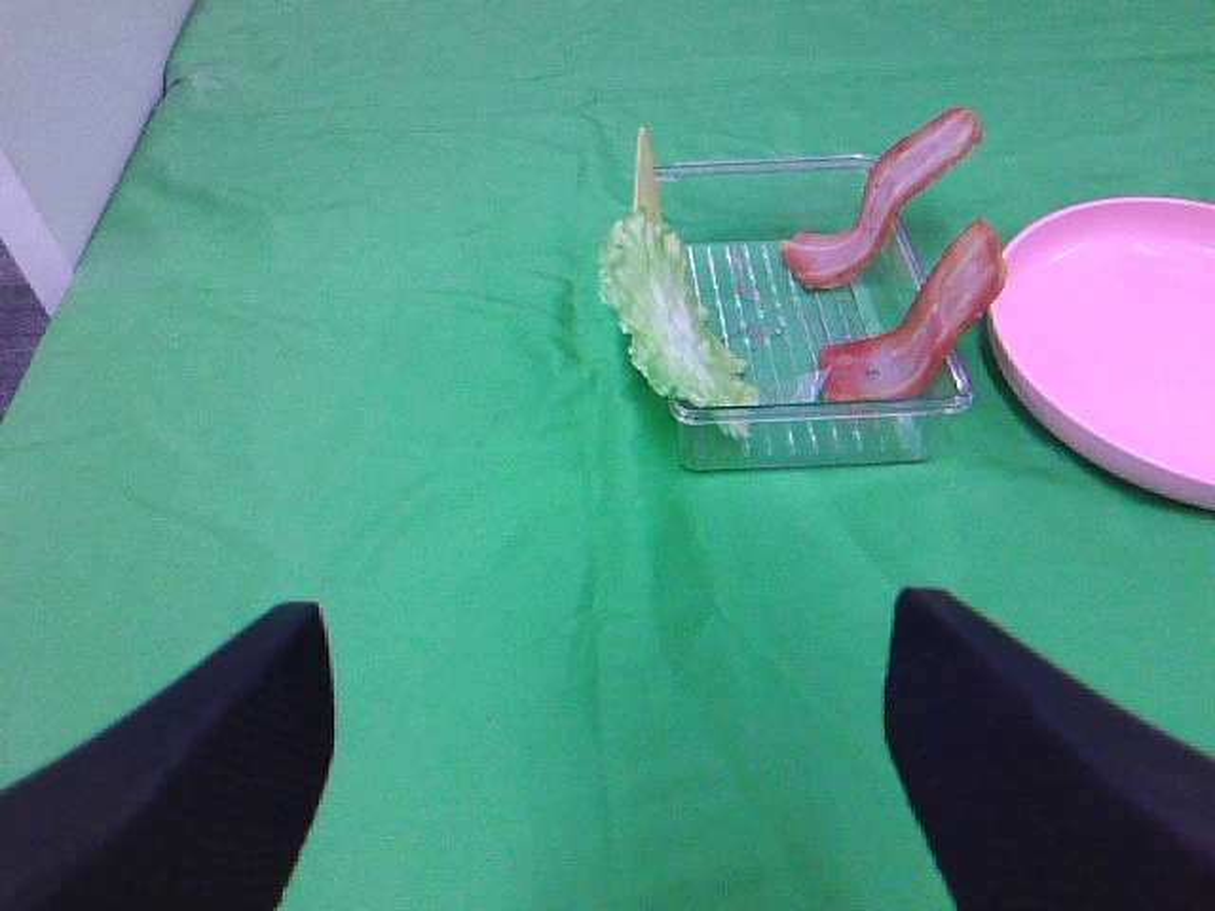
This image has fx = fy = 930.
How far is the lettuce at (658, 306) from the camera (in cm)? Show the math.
Physical size: about 9.4 cm
Opposite edges: (615, 226), (712, 404)
Size in the image = sqrt((712 - 615)^2 + (404 - 226)^2) = 203 px
Distance = focal length * physical size / size in the image = 930 * 9.4 / 203 = 43.1 cm
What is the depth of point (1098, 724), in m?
0.085
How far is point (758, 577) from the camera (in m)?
0.410
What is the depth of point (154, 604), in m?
0.406
